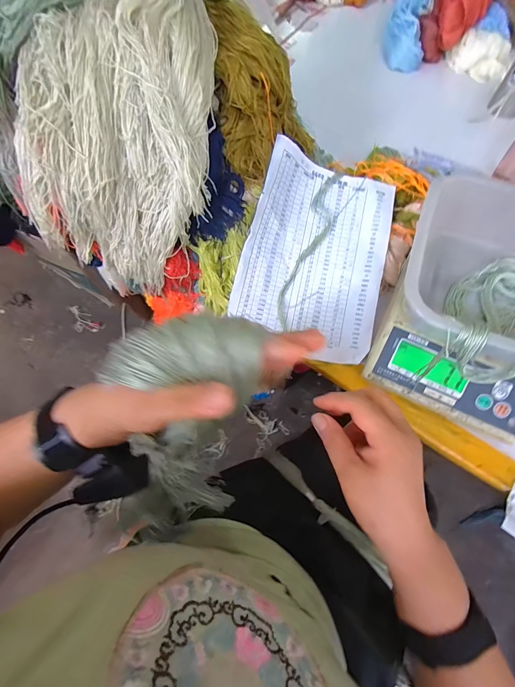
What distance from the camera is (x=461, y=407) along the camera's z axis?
37.2 centimetres

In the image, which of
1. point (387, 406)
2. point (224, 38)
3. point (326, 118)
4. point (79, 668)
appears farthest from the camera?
point (326, 118)

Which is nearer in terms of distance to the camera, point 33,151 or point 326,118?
point 33,151

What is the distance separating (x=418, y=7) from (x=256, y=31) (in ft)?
1.924

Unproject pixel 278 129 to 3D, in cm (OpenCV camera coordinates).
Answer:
(3.2, -29.4, 44.8)

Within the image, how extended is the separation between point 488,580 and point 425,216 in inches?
45.09

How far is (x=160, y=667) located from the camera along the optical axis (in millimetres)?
169

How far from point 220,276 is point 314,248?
5.70 inches

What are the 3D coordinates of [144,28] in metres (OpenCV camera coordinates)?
(-0.111, -0.311, 0.334)

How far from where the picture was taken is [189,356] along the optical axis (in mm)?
203

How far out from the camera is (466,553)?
0.905m

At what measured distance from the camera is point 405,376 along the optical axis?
38.2 cm

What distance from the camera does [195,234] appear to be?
445 mm

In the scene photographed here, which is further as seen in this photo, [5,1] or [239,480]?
[239,480]

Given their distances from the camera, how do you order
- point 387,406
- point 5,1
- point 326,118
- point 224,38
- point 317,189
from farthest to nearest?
point 326,118 → point 317,189 → point 224,38 → point 5,1 → point 387,406

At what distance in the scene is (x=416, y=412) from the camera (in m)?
0.400

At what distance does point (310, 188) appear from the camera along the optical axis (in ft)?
1.578

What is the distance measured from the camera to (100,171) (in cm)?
37.6

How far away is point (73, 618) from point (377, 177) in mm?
621

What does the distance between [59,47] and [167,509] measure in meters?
0.551

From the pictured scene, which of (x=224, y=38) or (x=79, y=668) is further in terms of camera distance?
(x=224, y=38)

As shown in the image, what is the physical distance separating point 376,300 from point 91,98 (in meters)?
0.407

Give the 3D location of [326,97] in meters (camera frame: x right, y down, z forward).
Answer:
(0.190, -0.654, 0.864)
